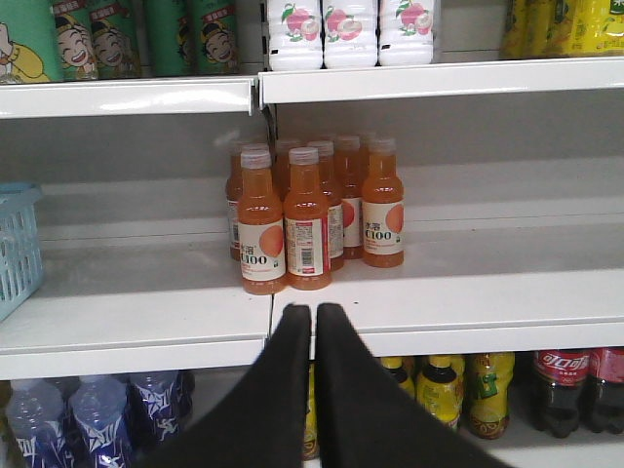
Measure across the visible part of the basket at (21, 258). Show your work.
Real span ~ 17.0 cm
Endpoints: (21, 183), (21, 303)
Span in pixels = 303 - 183 = 120 px
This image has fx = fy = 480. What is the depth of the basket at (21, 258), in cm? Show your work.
Distance from the camera = focal length * real span / span in pixels = 480 * 17.0 / 120 = 68.0 cm
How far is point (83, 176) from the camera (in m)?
0.85
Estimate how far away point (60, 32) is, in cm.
55.3
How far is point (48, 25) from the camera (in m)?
0.51
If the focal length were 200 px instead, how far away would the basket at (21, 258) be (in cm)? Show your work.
Distance from the camera = focal length * real span / span in pixels = 200 * 17.0 / 120 = 28.3 cm
